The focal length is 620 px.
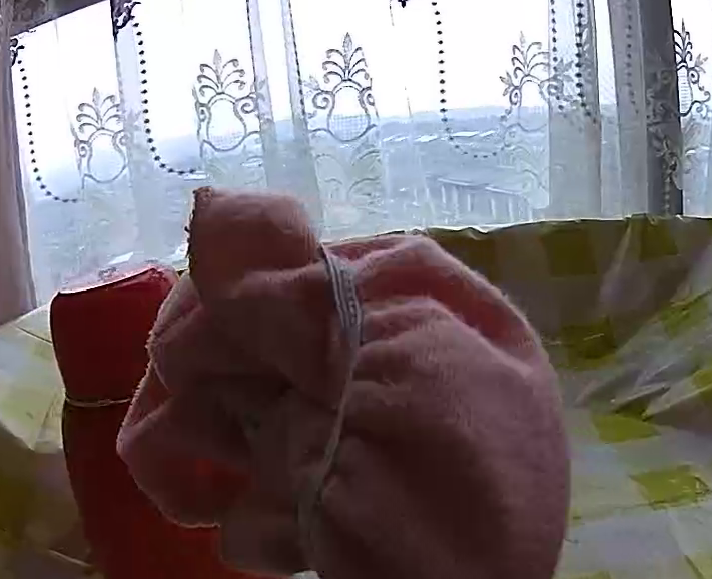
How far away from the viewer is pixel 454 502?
0.073m

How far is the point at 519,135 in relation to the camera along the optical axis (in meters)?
0.690

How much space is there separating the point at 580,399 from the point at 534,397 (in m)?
0.537

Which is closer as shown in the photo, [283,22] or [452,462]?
[452,462]

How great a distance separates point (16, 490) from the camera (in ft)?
1.357

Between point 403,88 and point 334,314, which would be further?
point 403,88

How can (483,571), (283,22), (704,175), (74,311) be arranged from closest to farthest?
(483,571) < (74,311) < (283,22) < (704,175)

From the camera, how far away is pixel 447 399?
7.9 centimetres

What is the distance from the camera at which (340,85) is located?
2.275 ft

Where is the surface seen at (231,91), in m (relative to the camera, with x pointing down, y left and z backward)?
(-0.228, 0.144, -0.672)

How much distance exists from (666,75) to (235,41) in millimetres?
522

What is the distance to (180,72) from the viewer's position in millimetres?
661

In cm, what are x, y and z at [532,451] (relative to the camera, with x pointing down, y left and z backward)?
(2.2, -2.4, -7.9)

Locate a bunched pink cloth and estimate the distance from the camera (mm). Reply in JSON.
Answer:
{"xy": [378, 428], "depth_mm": 79}

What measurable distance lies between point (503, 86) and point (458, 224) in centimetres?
17.4

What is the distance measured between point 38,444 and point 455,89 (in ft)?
1.835

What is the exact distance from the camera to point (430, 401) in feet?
0.258

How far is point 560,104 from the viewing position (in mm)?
664
